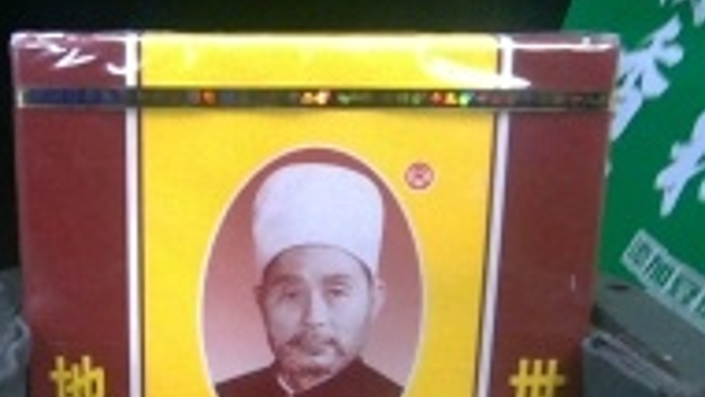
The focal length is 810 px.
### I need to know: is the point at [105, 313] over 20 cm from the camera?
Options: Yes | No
No

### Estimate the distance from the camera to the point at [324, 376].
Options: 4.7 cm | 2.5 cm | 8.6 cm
8.6 cm

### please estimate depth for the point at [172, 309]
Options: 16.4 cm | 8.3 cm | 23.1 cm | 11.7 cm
8.3 cm

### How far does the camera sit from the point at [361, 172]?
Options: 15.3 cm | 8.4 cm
8.4 cm

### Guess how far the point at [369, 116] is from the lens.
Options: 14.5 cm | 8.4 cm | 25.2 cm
8.4 cm

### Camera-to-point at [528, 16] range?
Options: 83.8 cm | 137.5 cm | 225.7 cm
137.5 cm

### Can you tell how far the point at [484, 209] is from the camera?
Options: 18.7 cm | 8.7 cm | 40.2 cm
8.7 cm

